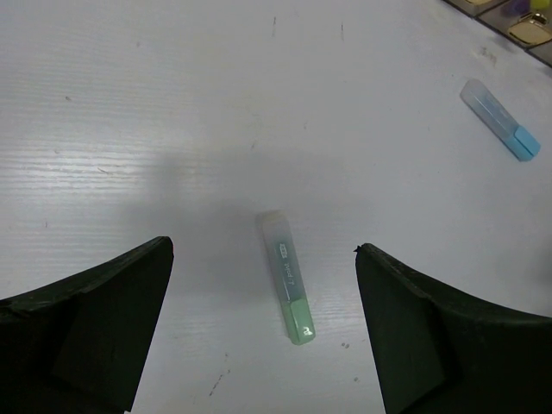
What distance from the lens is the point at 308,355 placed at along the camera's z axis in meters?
0.32

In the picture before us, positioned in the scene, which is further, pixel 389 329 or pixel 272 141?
pixel 272 141

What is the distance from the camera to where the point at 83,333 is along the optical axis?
0.08 metres

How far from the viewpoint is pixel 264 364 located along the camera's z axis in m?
0.31

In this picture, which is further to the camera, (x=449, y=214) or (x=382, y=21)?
(x=449, y=214)

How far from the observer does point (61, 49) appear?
0.24m

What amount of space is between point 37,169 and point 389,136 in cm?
29.5

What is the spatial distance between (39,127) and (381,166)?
0.930 ft

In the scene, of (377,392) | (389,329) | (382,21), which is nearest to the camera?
(389,329)

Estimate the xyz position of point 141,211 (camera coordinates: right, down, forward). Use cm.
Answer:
(-10.5, 0.1, 26.2)

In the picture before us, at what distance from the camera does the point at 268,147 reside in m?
0.29

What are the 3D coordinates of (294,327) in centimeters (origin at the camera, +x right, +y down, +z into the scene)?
(1.6, 10.4, 30.1)

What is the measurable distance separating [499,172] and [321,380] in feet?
0.97

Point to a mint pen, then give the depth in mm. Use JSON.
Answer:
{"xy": [286, 278], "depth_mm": 294}

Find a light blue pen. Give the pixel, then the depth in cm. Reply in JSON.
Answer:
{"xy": [500, 119], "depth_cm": 35.2}

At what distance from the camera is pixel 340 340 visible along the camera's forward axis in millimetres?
328

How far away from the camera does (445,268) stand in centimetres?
36.2

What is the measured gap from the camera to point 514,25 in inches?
12.67

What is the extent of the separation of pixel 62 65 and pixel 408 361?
0.911 ft
